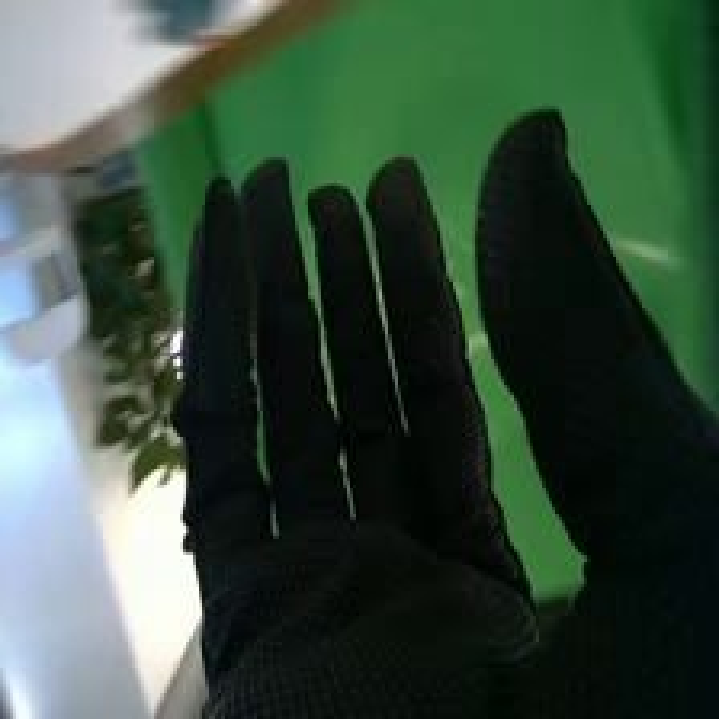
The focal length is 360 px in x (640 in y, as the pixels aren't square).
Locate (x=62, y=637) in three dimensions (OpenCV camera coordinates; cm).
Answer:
(-208.0, 109.2, 249.0)

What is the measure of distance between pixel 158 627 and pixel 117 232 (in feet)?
5.431

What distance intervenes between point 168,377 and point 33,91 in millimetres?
2927

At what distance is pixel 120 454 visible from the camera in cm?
256.3

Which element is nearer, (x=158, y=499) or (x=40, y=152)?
(x=40, y=152)

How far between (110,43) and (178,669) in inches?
129.98

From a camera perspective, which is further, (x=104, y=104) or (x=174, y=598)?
(x=174, y=598)

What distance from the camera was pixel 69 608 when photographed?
96.97 inches

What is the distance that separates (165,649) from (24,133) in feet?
10.265

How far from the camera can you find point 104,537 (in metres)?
2.442

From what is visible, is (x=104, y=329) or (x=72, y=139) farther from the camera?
(x=104, y=329)

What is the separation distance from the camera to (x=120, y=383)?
259.3 cm

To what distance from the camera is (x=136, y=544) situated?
2614 mm

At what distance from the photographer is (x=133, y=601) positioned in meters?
2.563

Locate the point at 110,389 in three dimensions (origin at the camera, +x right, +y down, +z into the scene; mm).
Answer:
(-1786, 132, 2546)

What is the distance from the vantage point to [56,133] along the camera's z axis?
227mm

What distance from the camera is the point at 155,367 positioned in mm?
2746

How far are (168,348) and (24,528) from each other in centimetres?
108.5

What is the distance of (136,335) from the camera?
263.4 centimetres

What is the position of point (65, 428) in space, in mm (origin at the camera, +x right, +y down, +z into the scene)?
(-1922, 261, 2323)

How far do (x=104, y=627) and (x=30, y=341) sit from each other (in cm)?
117.0
